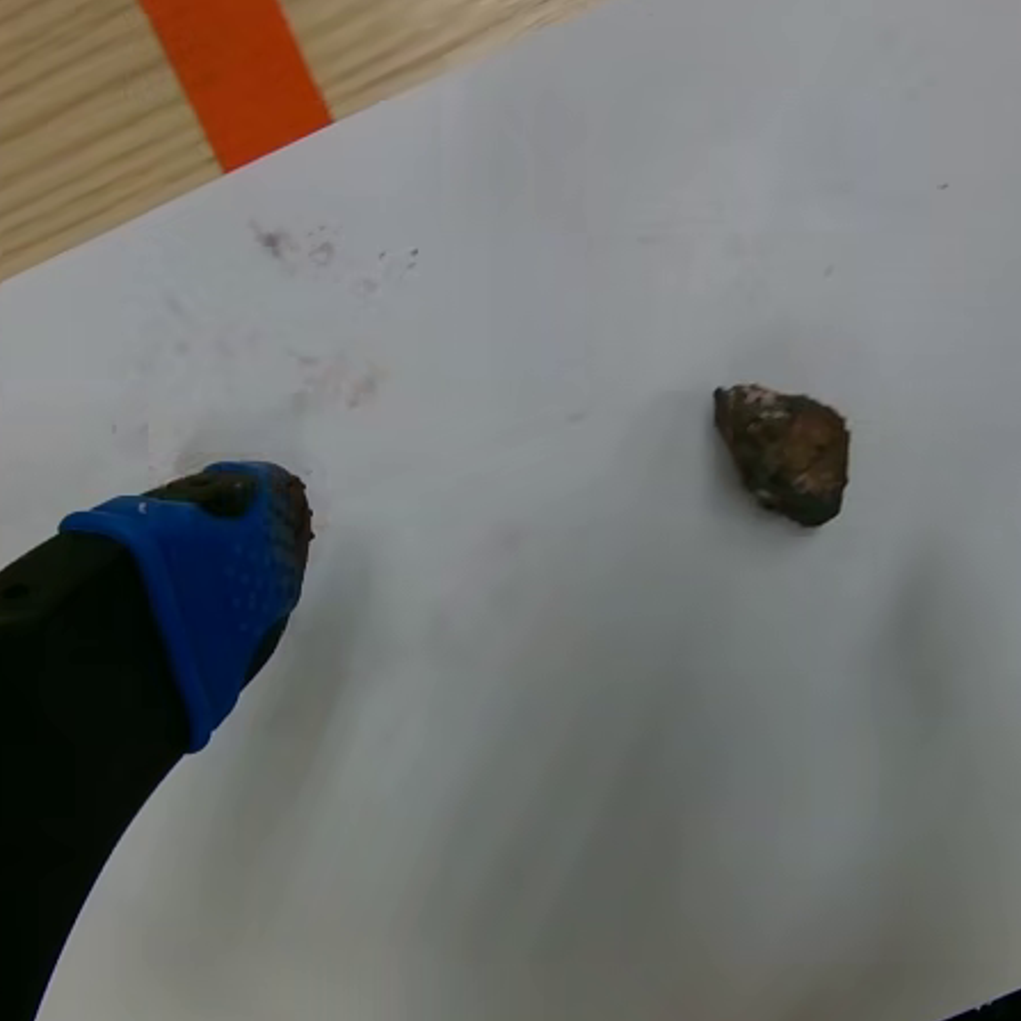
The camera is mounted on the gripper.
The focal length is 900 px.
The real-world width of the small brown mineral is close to 1.9 centimeters.
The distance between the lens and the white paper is 16.7 centimeters.
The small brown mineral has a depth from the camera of 13.9 centimeters.
